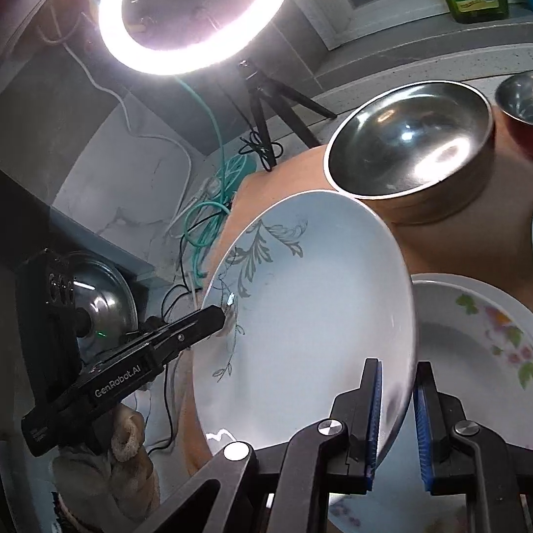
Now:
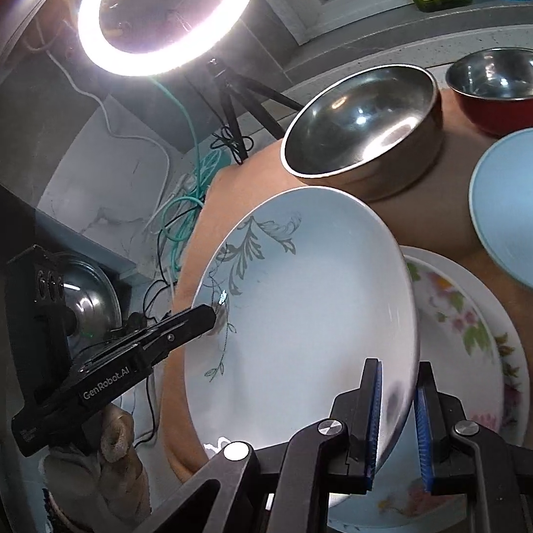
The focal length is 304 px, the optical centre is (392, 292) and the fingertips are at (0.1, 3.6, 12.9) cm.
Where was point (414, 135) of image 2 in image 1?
[472, 161]
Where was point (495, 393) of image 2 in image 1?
out of view
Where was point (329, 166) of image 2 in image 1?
[374, 184]
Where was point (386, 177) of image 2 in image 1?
[439, 201]
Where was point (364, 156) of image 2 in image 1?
[418, 178]
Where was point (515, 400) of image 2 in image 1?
out of view
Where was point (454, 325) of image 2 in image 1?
[510, 359]
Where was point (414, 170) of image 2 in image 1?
[466, 195]
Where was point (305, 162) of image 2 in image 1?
[348, 178]
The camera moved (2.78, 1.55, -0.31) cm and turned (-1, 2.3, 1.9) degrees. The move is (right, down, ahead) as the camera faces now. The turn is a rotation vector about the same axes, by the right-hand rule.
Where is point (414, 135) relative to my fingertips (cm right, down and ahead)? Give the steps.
Same point in image 1: (472, 161)
Lens distortion: too large to triangulate
Depth by eye ≈ 18.5 cm
Right of the camera ≈ 1.4 cm
Down from the camera ≈ -10.5 cm
Offset = (right, down, depth) - fingertips = (1.4, -10.5, 18.5) - (0.1, 3.6, 12.9) = (1.3, -14.1, 5.6) cm
Would closing now pinch that exact spot? no
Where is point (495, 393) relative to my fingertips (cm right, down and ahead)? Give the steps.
Same point in image 1: out of view, so can't triangulate
Depth by eye ≈ 15.1 cm
Right of the camera ≈ 5.5 cm
Down from the camera ≈ 5.4 cm
Offset = (right, down, depth) - fingertips = (5.5, 5.4, 15.1) - (0.1, 3.6, 12.9) = (5.4, 1.8, 2.2) cm
Would closing now pinch that exact spot? no
